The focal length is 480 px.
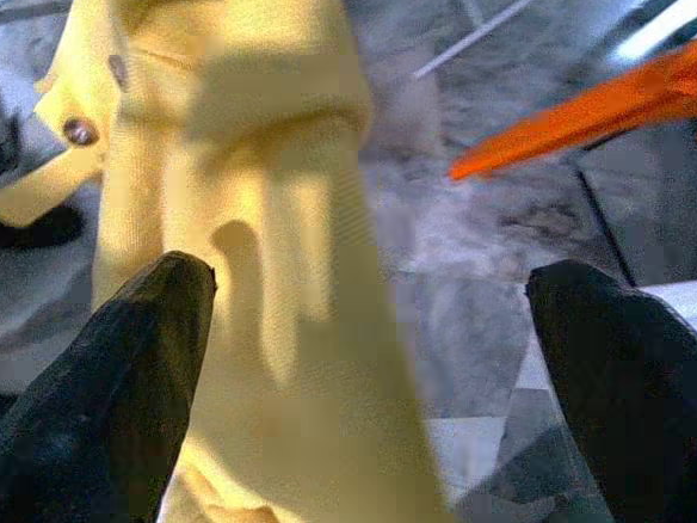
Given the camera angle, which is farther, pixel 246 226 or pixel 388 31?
pixel 388 31

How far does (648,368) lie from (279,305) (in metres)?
0.07

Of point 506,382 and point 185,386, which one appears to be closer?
point 185,386

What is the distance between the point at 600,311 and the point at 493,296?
3.243 feet

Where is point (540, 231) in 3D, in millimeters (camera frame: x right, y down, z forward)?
(448, -72, 1136)

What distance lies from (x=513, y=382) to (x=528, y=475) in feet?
0.59

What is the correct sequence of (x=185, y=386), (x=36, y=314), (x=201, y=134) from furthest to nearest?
(x=36, y=314)
(x=201, y=134)
(x=185, y=386)

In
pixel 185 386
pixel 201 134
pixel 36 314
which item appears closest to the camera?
pixel 185 386

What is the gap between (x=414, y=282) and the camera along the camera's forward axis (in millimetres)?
959

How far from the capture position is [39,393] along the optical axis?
60mm

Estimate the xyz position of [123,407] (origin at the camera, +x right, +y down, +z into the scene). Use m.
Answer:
(-0.029, 0.019, 0.062)

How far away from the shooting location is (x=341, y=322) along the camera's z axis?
10.9 centimetres

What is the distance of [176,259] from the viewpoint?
0.09m

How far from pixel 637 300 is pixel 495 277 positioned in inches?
39.58

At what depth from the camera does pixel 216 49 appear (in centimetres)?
11.0

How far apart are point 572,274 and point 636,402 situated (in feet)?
0.09

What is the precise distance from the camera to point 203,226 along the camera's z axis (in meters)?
0.12

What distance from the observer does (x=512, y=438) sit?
3.159 feet

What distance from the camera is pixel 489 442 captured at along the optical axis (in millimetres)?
942

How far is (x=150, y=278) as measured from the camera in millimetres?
82

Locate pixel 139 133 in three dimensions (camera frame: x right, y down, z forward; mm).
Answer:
(-53, -33, 121)

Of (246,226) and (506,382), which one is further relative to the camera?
(506,382)
